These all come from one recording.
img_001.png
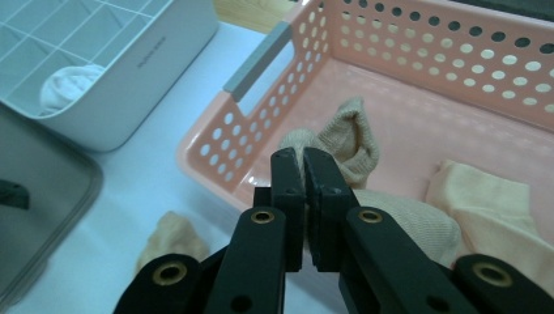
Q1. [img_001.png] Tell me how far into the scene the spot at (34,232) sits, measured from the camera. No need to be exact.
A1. about 0.28 m

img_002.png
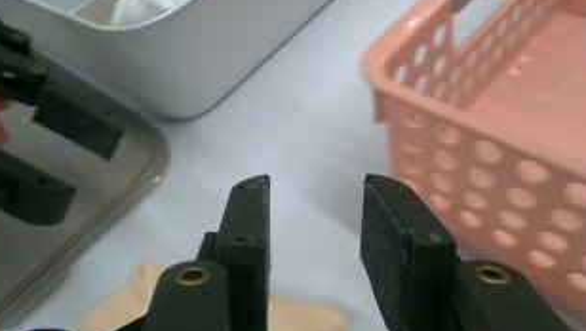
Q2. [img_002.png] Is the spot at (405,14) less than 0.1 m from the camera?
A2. no

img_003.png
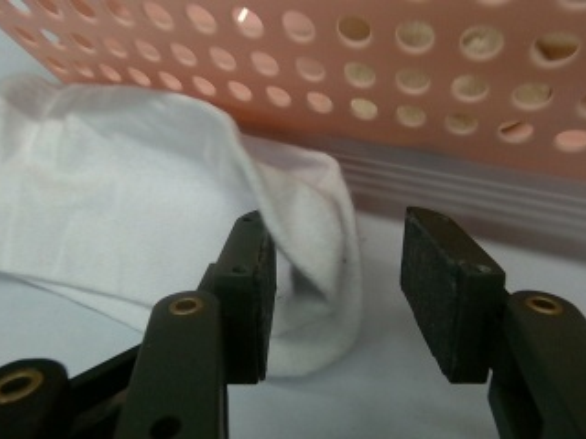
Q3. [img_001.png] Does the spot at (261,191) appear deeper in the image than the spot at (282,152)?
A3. no

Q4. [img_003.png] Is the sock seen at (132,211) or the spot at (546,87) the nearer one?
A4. the spot at (546,87)

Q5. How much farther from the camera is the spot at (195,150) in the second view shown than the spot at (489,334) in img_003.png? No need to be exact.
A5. 0.20 m

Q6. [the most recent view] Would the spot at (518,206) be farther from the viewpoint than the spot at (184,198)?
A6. no

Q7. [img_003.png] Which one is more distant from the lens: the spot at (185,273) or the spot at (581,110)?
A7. the spot at (185,273)

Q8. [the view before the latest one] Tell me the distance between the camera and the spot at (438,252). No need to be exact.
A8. about 0.07 m

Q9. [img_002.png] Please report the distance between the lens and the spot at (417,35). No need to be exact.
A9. about 0.17 m

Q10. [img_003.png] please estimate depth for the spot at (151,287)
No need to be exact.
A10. about 0.13 m

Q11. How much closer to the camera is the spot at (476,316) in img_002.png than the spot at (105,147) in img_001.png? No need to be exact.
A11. 0.24 m

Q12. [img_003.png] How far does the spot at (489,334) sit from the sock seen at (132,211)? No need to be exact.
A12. about 0.13 m

